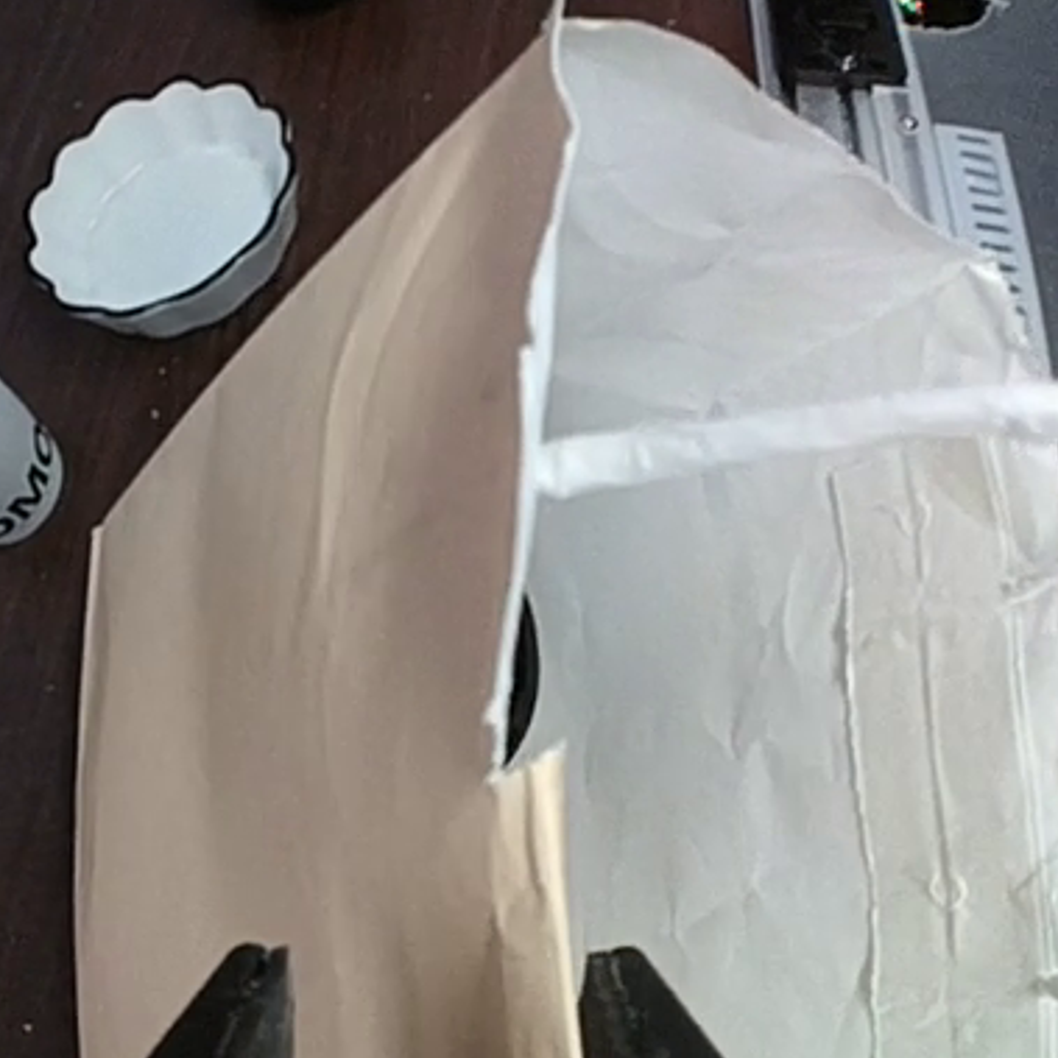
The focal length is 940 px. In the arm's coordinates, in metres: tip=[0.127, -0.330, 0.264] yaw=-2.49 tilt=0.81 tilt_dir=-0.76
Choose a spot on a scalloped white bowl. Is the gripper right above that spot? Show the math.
Scalloped white bowl: pixel (163, 219)
Spot straight below the gripper: (552, 895)
Offset right in the picture ≈ -0.178 m
Offset up in the picture ≈ 0.311 m
Picture right, in the arm's axes = (cos(yaw), sin(yaw)) = (cos(-2.49), sin(-2.49)) = (-0.795, -0.606)
Picture up, in the arm's axes = (-sin(yaw), cos(yaw)) = (0.606, -0.795)
Move = offset right * picture right + offset up * picture up = -0.178 * (-0.795, -0.606) + 0.311 * (0.606, -0.795) = (0.330, -0.139) m
Target = tip + move = (0.127, -0.330) + (0.330, -0.139) = (0.457, -0.469) m
Distance to move = sqrt(0.330^2 + (-0.139)^2) = 0.358 m
Lined up (within 0.02 m)? 0.358 >= 0.02, so no
